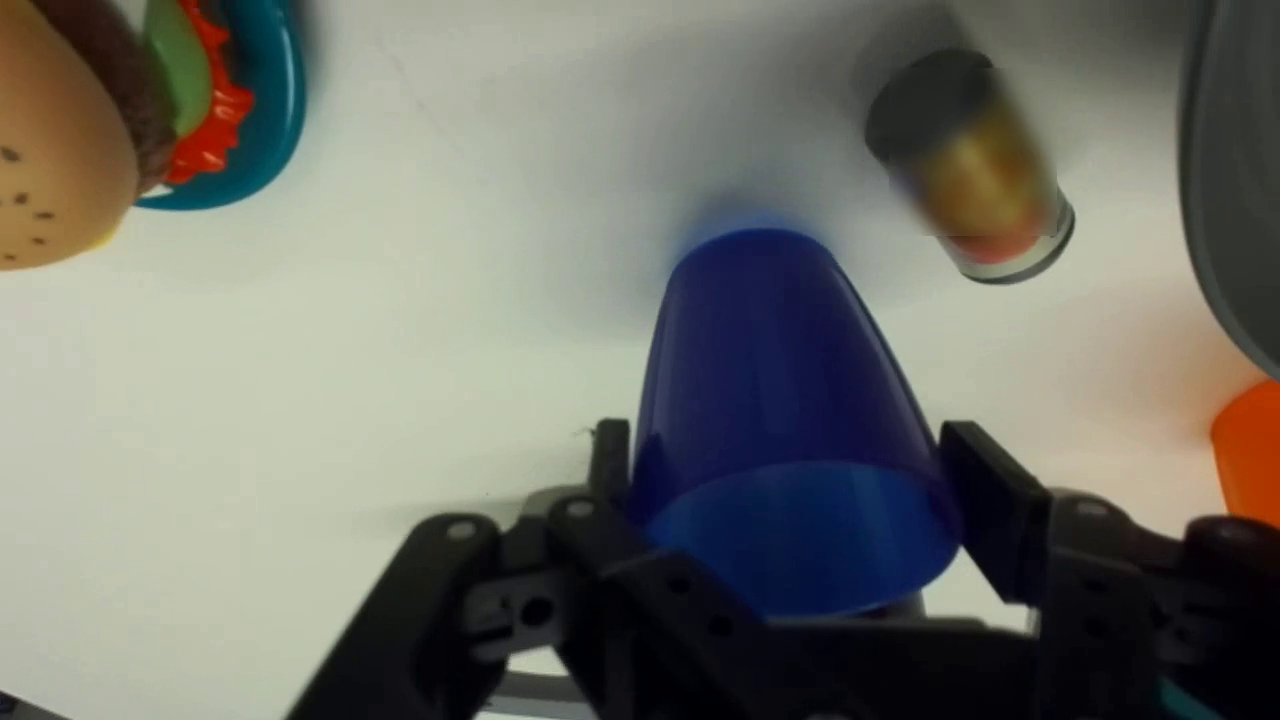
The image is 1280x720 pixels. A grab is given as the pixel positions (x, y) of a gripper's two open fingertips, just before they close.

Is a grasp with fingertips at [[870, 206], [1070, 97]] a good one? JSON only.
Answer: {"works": true}

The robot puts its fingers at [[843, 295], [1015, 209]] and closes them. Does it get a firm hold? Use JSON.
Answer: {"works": false, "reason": "finger_hits_object"}

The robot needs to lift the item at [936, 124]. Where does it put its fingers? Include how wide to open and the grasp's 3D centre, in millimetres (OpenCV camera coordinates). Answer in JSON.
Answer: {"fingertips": [[869, 213], [1077, 90]], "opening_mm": 50, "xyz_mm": [75, -48, 171]}

